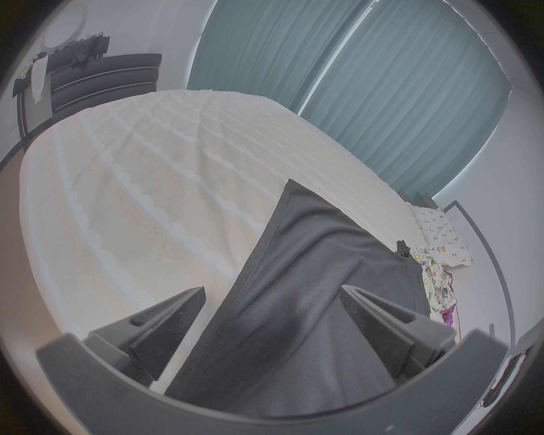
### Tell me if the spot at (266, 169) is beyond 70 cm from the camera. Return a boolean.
False

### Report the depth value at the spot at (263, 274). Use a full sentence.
From the viewpoint of this photo, the spot at (263, 274) is 16 cm away.

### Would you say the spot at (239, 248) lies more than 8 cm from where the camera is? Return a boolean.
True

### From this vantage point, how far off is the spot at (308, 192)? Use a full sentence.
From where the picture was taken, the spot at (308, 192) is about 30 cm away.

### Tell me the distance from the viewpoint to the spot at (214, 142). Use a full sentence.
The estimated depth of the spot at (214, 142) from the camera is 28 cm.

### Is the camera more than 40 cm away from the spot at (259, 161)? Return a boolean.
False

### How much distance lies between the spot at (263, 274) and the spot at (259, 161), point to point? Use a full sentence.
A straight line from the spot at (263, 274) to the spot at (259, 161) would be 24 cm long.

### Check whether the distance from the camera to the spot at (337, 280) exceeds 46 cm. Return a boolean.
False

